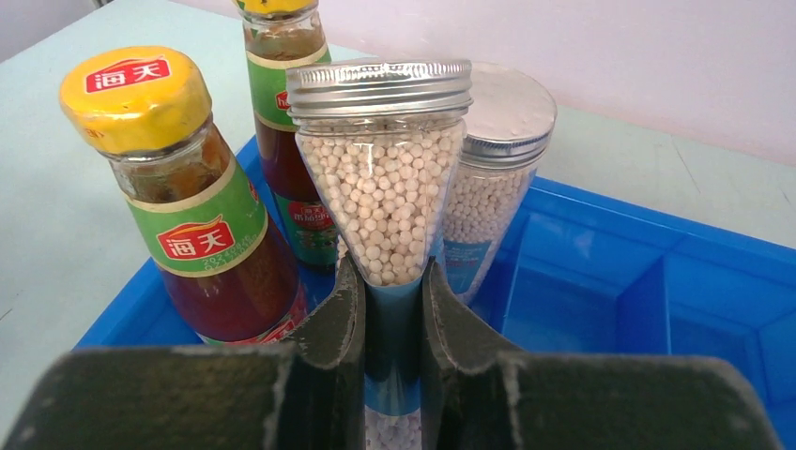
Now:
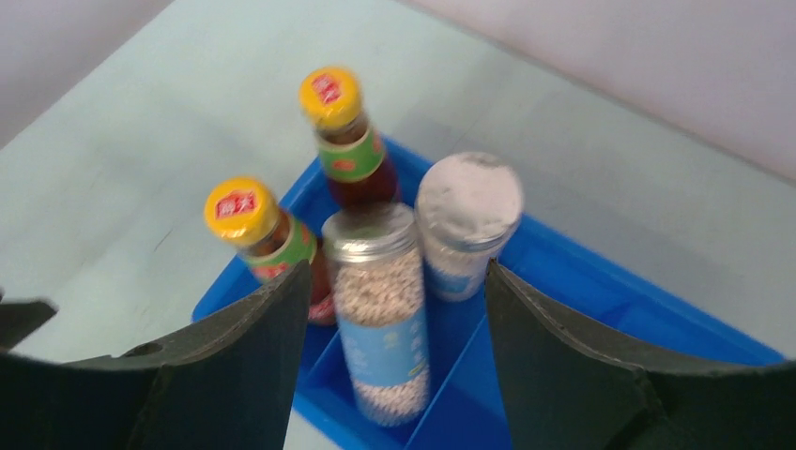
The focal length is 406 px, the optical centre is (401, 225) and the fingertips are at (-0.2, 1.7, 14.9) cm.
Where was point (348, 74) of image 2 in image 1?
out of view
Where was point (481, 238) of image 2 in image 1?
[520, 140]
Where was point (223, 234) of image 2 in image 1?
[97, 120]
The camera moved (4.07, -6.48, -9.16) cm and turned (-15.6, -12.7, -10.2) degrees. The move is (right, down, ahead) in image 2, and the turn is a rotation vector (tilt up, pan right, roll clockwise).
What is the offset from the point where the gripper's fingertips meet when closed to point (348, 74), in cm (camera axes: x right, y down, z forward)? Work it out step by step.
Match in image 1: out of view, so can't triangulate
Depth by eye ≈ 21.4 cm
Right of the camera = (x − centre x) × depth ÷ focal length = (348 − 401) × 21.4 ÷ 406 = -2.8 cm
Down from the camera = (y − centre y) × depth ÷ focal length = (74 − 225) × 21.4 ÷ 406 = -8.0 cm
Offset = (right, down, depth) − fingertips = (-2.8, -8.0, 21.4) − (-0.2, 1.7, 14.9) = (-2.6, -9.7, 6.5) cm
Would closing now pinch that exact spot? no
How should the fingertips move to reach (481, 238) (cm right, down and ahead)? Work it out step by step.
Match in image 1: (520, 140)
Lens distortion: small
With the camera's turn undone = (520, 140) rotated by (15.6, 12.7, 10.2) degrees = (673, 35)
Shift in y = 35 − 238 = -203 px
Pixels from centre = 35 − 225 = -190 px
Depth = (focal length × move down − pixels from centre × move ahead) ÷ shift = (406 × (-6.48) − (-190) × (-9.16)) ÷ (-203) = (-2630.88 − 1740.4) ÷ (-203) = -4371.28 ÷ (-203) = 21.5 cm
Right of the camera = (x − centre x) × depth ÷ focal length = (481 − 401) × 21.5 ÷ 406 = 4.2 cm
Down from the camera = (y − centre y) × depth ÷ focal length = (238 − 225) × 21.5 ÷ 406 = 0.7 cm
Offset = (right, down, depth) − fingertips = (4.2, 0.7, 21.5) − (-0.2, 1.7, 14.9) = (4.4, -1.0, 6.6) cm
Would closing now pinch that exact spot? no
